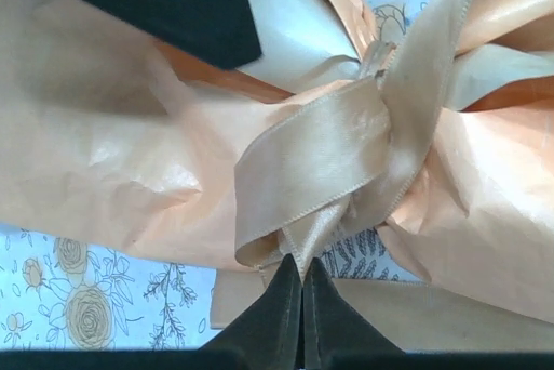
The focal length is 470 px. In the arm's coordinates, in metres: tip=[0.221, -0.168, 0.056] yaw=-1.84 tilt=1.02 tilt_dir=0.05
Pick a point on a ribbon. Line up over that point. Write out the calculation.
Ribbon: pixel (329, 153)
Going straight down, the gripper lands at: (359, 259)
Offset right in the picture ~ 0.018 m (measured in the arm's xy plane; from this camera angle, the point appears left of the landing spot)
Offset up in the picture ~ 0.031 m
Picture right, in the arm's axes = (cos(yaw), sin(yaw)) = (cos(-1.84), sin(-1.84)) = (-0.266, -0.964)
Picture up, in the arm's axes = (-sin(yaw), cos(yaw)) = (0.964, -0.266)
Move = offset right * picture right + offset up * picture up = 0.018 * (-0.266, -0.964) + 0.031 * (0.964, -0.266) = (0.025, -0.026) m
Target = tip + move = (0.221, -0.168) + (0.025, -0.026) = (0.246, -0.194) m
Distance to move = sqrt(0.025**2 + (-0.026)**2) = 0.036 m
Lined up to begin with (within 0.02 m)? 0.036 >= 0.02, so no
